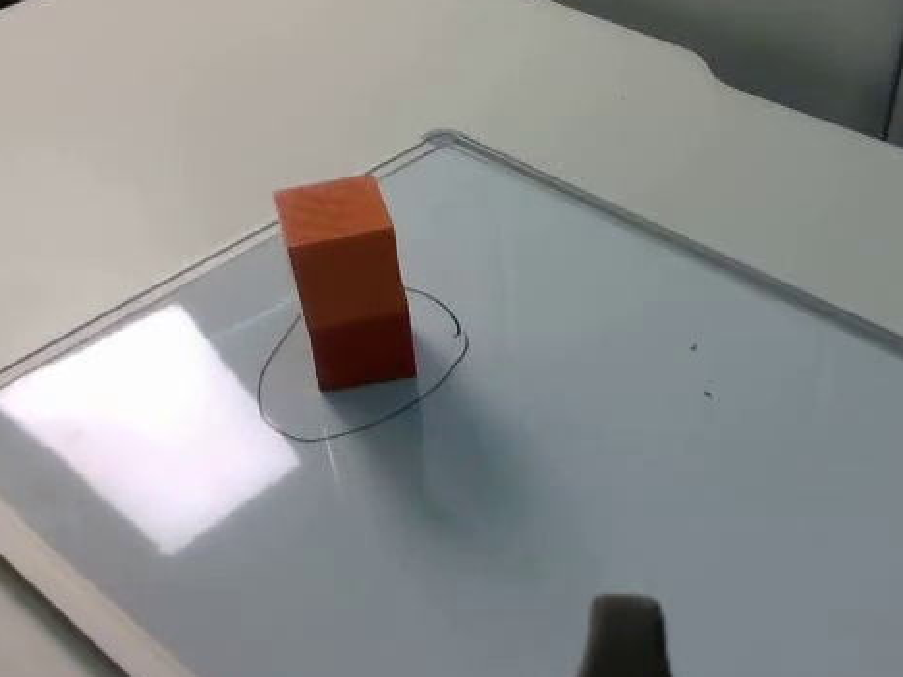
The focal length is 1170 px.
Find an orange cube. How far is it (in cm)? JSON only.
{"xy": [338, 226], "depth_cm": 54.4}
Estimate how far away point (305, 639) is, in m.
0.493
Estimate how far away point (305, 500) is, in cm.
55.2
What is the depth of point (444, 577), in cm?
51.8
